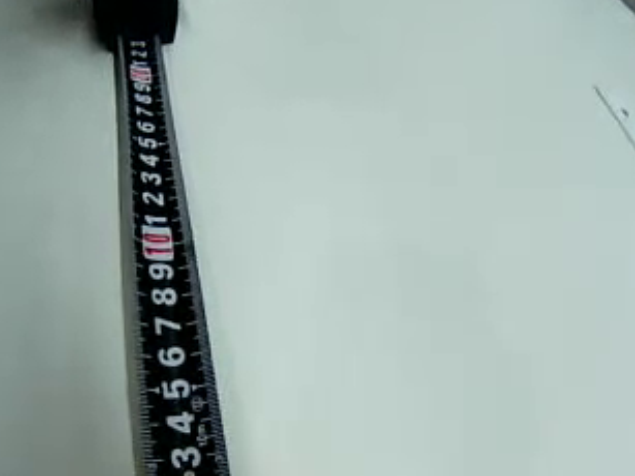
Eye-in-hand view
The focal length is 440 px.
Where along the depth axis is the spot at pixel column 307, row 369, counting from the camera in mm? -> 140
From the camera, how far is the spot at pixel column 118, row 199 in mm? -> 157
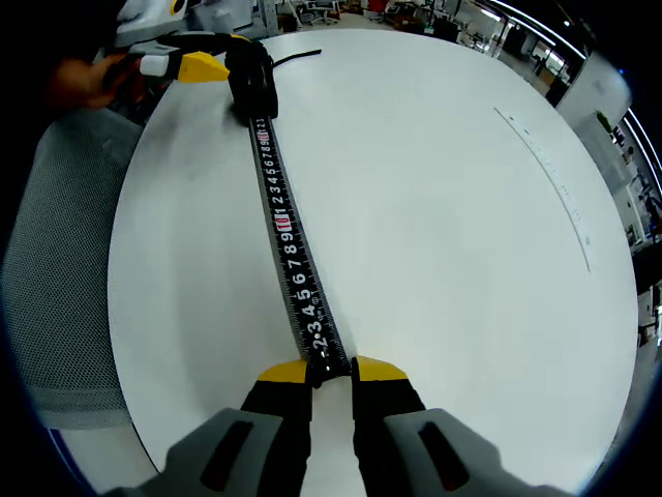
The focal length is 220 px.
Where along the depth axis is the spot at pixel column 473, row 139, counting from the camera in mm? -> 191
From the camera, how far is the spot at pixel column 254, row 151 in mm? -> 169
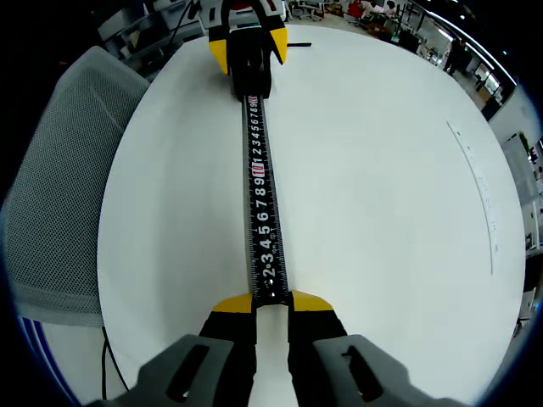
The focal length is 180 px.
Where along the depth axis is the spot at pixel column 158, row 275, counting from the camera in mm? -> 129
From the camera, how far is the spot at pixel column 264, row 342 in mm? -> 113
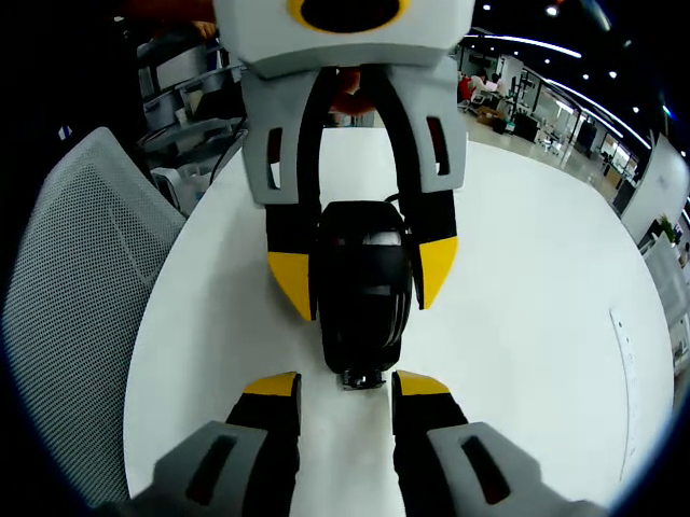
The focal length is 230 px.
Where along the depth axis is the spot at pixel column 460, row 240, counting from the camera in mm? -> 216
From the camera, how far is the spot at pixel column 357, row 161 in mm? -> 310
